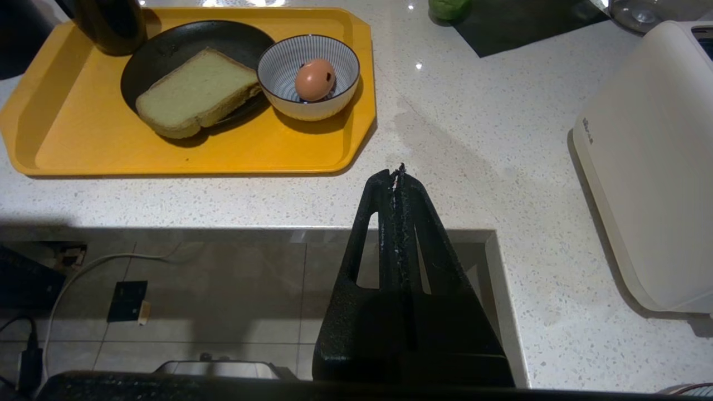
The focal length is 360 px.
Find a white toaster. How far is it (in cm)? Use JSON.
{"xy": [652, 161], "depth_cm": 31.0}
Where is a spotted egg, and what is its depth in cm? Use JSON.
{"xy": [315, 79], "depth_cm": 41.3}
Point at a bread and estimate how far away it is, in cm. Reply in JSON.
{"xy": [195, 91], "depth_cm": 42.6}
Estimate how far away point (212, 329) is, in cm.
114.1
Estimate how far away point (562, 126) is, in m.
0.439
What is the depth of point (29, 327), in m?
1.139
